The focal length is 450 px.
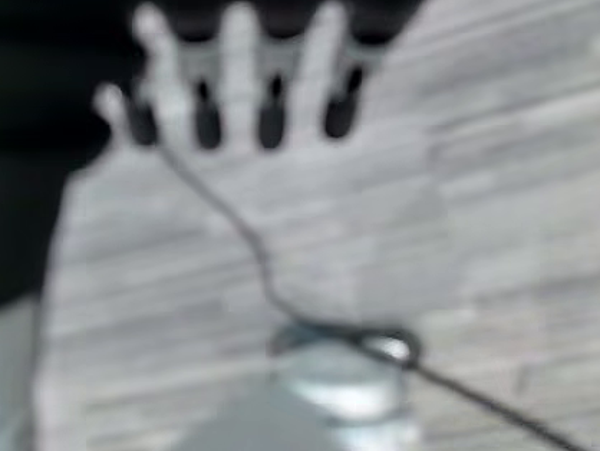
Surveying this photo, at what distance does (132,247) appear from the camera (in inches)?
24.04

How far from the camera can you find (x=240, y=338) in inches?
24.41

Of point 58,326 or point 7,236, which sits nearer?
point 7,236

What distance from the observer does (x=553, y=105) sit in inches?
22.57

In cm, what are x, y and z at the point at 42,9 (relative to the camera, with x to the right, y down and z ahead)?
(-3.6, -3.0, 5.9)

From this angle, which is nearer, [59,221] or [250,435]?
[59,221]

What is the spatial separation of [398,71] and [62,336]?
58.7 cm

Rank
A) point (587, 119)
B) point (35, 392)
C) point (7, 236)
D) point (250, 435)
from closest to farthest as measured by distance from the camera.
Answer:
point (7, 236) < point (35, 392) < point (250, 435) < point (587, 119)

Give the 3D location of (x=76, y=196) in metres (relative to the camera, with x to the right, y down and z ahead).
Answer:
(-0.317, -0.042, 0.614)

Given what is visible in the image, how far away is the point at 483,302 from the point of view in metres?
0.607

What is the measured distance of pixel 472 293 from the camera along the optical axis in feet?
1.990

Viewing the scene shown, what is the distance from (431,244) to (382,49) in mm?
519

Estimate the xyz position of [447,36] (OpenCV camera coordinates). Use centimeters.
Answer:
(17.6, -22.9, 56.9)

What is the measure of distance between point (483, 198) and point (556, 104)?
13.5 centimetres

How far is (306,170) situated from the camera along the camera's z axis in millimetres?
595

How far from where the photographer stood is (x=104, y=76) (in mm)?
71

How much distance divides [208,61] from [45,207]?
70mm

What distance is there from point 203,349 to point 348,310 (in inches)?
8.10

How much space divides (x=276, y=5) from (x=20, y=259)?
0.071 metres

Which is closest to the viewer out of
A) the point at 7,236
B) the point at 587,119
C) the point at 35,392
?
the point at 7,236

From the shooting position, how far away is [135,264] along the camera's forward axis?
0.613 metres

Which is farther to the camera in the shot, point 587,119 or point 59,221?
point 587,119

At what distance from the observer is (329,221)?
604 millimetres
